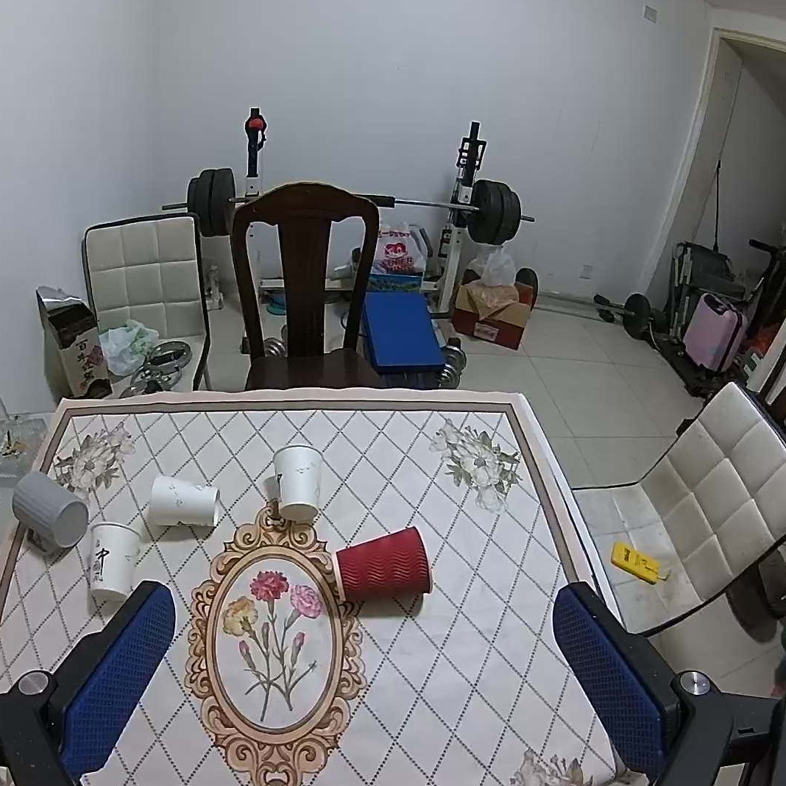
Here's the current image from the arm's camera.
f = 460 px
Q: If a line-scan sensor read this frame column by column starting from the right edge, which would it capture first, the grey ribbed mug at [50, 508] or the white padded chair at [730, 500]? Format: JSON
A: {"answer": "the white padded chair"}
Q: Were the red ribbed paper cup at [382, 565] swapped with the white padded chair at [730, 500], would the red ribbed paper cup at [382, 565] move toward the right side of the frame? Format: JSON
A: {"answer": "yes"}
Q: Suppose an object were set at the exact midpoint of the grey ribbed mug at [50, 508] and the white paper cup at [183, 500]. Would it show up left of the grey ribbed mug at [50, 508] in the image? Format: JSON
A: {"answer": "no"}
